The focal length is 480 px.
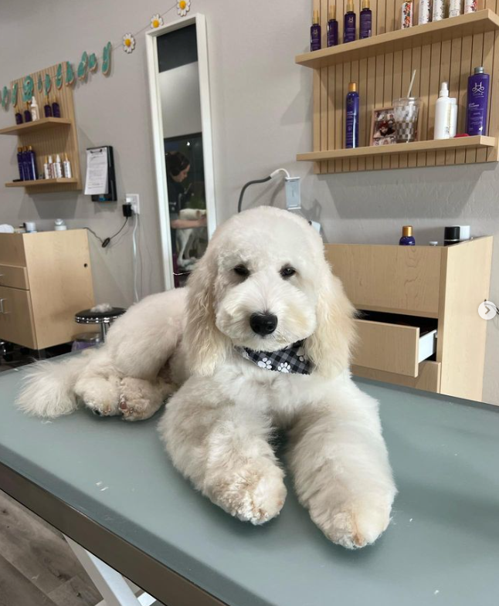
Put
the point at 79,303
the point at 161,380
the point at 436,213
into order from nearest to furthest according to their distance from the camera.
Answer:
the point at 161,380 → the point at 436,213 → the point at 79,303

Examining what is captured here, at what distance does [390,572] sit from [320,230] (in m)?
1.93

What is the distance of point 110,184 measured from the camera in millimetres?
3340

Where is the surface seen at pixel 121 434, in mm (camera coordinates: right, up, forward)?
(-262, -269, 991)

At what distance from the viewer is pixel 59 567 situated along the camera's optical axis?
61.1 inches

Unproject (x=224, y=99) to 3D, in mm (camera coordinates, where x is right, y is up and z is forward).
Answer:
(-137, 1108, 2635)

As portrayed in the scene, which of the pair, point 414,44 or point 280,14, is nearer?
point 414,44

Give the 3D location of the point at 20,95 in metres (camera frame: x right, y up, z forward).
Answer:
(-1.86, 1.69, 3.93)

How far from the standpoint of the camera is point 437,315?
1699mm

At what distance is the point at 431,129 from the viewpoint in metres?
1.94

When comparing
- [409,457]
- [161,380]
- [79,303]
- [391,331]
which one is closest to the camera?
[409,457]

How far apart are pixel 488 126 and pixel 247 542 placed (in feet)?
5.87

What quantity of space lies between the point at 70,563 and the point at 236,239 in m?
1.34

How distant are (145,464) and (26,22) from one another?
409 centimetres

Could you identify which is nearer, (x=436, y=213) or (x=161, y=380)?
(x=161, y=380)

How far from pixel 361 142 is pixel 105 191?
6.30 ft

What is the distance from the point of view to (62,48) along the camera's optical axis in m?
3.48

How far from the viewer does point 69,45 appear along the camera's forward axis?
3.43 m

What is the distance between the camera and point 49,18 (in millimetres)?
3520

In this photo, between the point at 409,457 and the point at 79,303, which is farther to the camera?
the point at 79,303

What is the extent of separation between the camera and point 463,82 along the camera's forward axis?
186 centimetres

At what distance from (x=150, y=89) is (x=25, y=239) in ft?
4.25

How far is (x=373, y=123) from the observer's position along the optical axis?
6.70 ft
